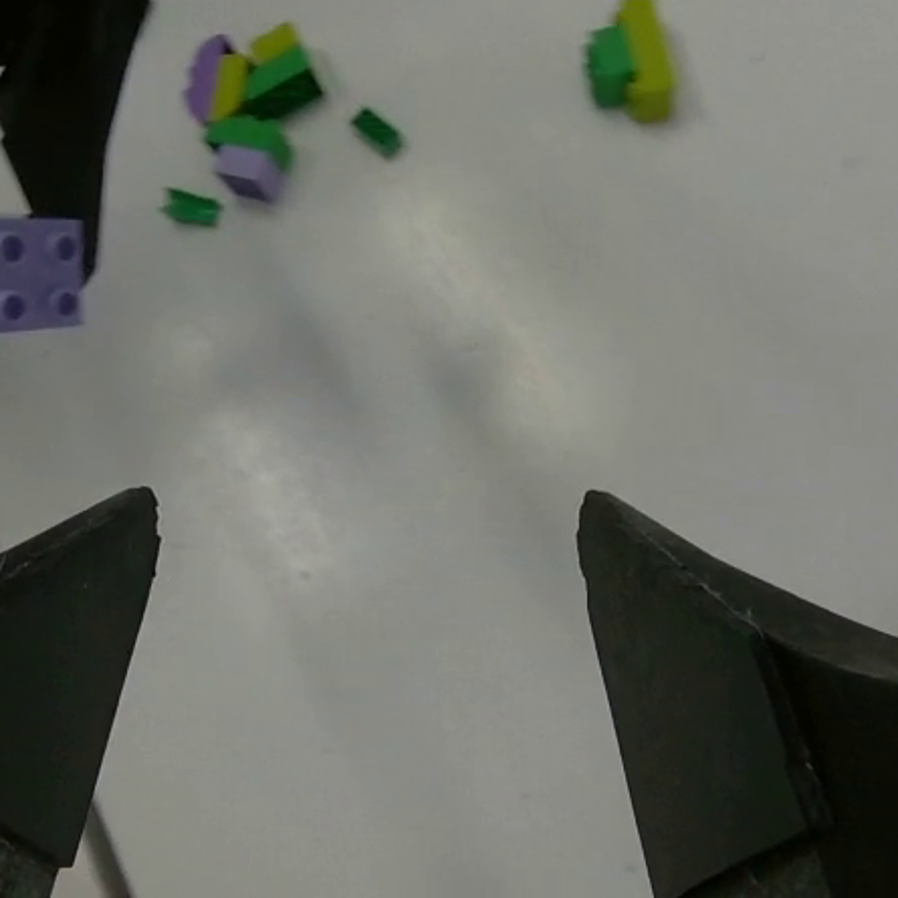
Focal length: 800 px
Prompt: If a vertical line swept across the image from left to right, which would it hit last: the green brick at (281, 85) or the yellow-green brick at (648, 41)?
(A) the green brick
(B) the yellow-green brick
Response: B

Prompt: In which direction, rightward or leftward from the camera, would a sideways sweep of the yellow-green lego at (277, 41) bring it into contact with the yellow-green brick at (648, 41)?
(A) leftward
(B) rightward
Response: B

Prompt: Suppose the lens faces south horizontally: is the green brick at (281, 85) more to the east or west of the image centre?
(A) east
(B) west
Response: A

